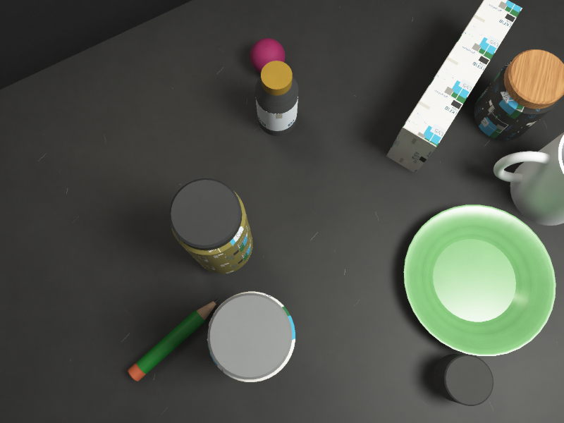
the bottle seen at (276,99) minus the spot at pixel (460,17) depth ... -5 in
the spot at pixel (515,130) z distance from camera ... 23 in
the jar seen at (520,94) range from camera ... 20 in
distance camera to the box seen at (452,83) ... 21 in
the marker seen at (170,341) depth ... 21 in
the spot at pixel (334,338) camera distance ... 22 in
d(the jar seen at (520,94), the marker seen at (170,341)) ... 16 in
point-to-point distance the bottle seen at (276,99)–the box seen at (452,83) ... 7 in
